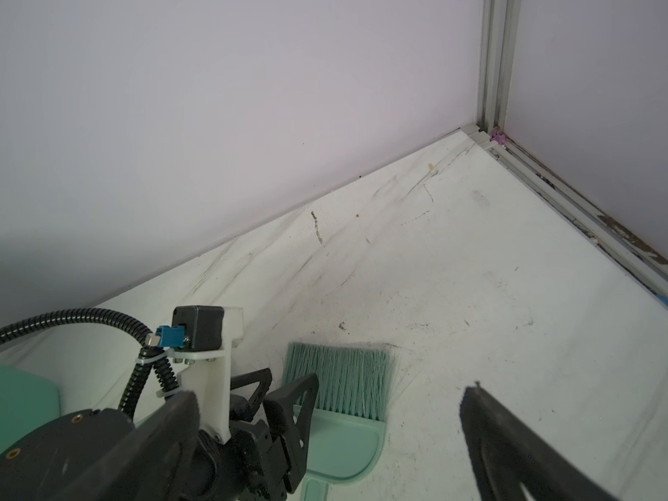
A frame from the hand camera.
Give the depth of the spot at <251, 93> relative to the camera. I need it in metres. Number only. 0.372
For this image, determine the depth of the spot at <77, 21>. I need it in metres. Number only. 0.279
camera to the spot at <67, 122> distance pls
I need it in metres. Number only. 0.337
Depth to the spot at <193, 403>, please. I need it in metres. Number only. 0.095
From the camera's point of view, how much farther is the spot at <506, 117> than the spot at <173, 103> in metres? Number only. 0.115
